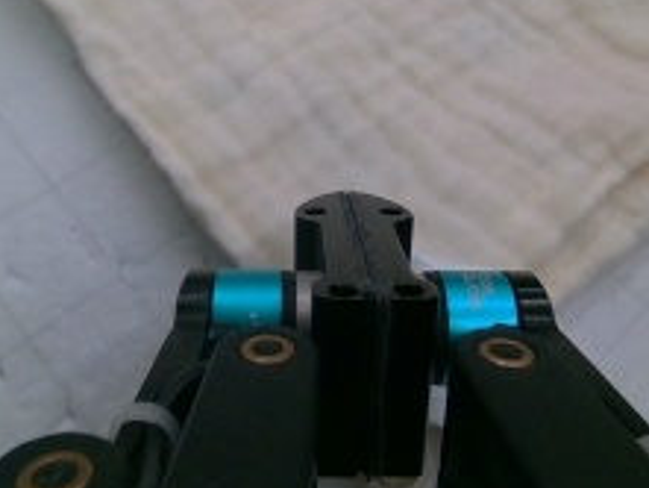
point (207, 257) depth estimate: 0.12 m.
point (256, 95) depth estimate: 0.14 m.
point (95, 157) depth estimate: 0.13 m.
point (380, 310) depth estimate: 0.08 m.
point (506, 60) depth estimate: 0.16 m.
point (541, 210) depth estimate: 0.14 m.
